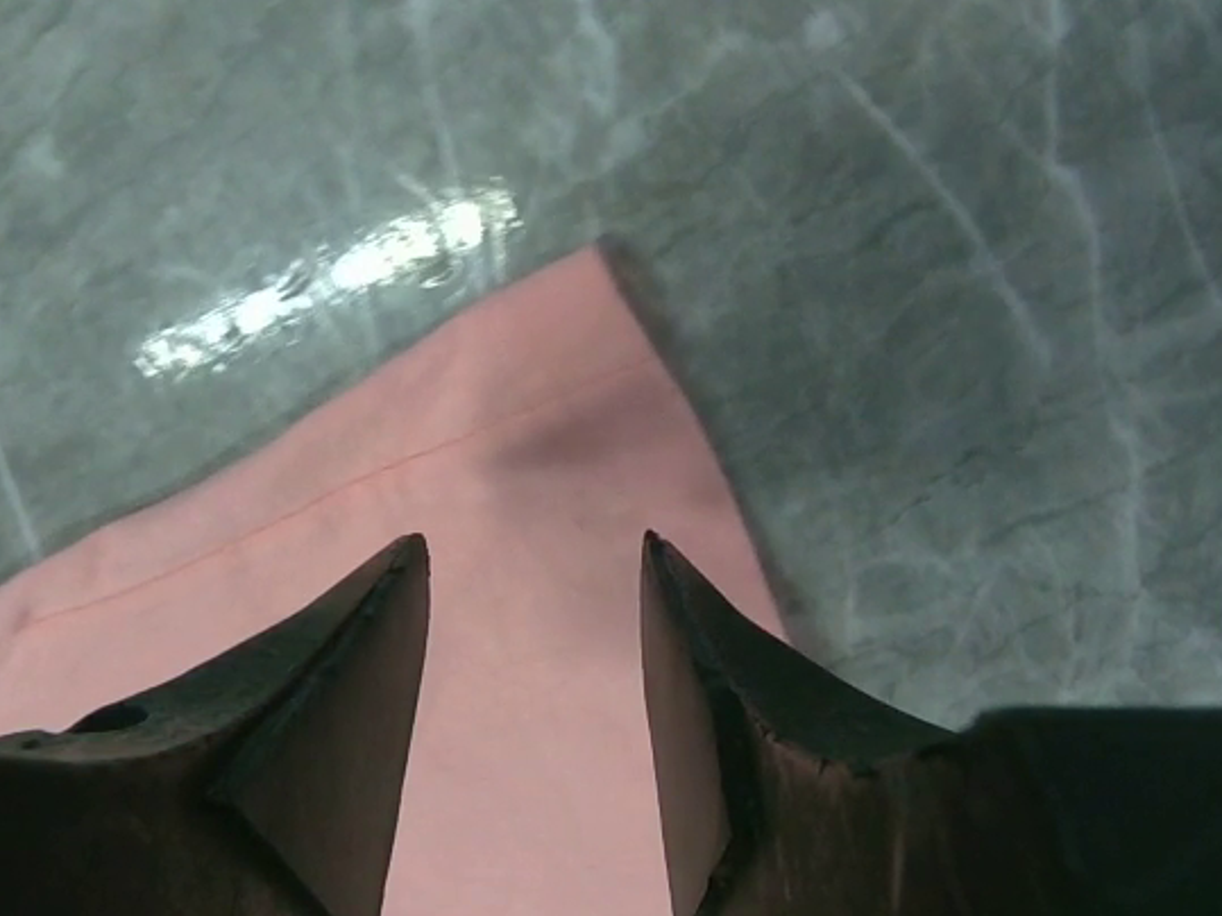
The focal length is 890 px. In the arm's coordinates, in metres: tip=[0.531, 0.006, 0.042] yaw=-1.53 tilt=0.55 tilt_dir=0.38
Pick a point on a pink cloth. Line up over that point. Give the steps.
Pink cloth: at (527, 438)
Going straight down, the gripper lands at: (561, 499)
Gap right in the image ~ -0.007 m
Gap up in the image ~ 0.012 m
Image right, in the arm's axes = (cos(yaw), sin(yaw)) = (cos(-1.53), sin(-1.53)) = (0.041, -0.999)
Image up, in the arm's axes = (-sin(yaw), cos(yaw)) = (0.999, 0.041)
Move = gap right * image right + gap up * image up = -0.007 * (0.041, -0.999) + 0.012 * (0.999, 0.041) = (0.012, 0.007) m
Target = tip + move = (0.531, 0.006) + (0.012, 0.007) = (0.543, 0.013) m
Distance to move = sqrt(0.012**2 + 0.007**2) = 0.014 m
Already lined up (within 0.02 m)? 0.014 < 0.02, so yes
